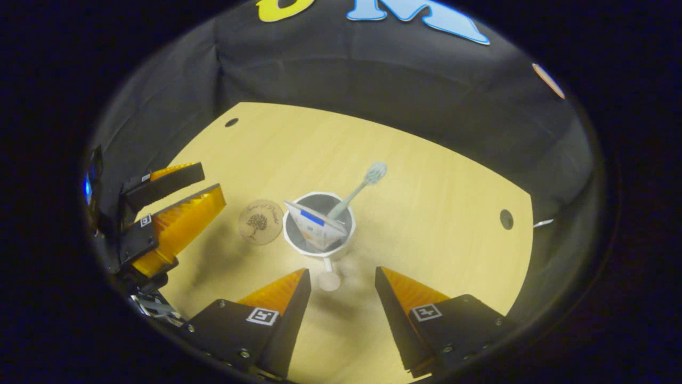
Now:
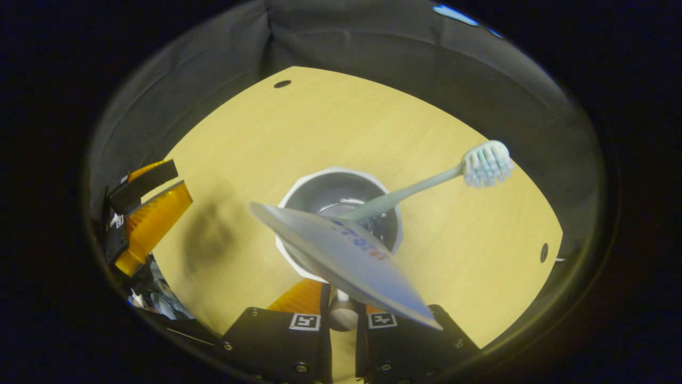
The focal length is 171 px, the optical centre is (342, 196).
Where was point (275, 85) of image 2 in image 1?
[225, 124]
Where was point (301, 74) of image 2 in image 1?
[247, 110]
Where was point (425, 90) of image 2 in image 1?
[348, 104]
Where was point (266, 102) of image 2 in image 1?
[220, 141]
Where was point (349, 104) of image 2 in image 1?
[282, 133]
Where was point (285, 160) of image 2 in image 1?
[238, 186]
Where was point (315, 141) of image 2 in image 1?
[258, 168]
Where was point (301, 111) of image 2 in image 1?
[247, 145]
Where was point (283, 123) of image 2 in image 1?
[234, 157]
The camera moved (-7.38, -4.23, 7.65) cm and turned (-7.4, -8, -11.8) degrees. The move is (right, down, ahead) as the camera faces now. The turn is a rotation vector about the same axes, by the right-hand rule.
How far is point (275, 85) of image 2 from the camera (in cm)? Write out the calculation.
Same point in image 1: (225, 124)
Lens distortion: too large to triangulate
Estimated depth ~ 40.3 cm
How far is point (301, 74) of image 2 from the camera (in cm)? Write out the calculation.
Same point in image 1: (247, 110)
Lens distortion: too large to triangulate
Estimated depth ~ 42.4 cm
